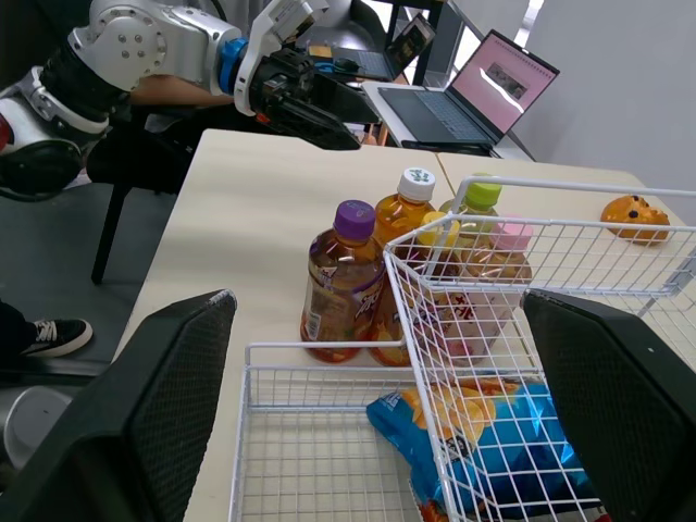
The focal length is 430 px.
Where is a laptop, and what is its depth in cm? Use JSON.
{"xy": [504, 78], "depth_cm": 103.3}
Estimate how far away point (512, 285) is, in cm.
27.3
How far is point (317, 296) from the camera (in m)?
0.332
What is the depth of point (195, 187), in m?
0.546
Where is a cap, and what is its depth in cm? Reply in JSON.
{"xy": [353, 223], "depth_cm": 29.6}
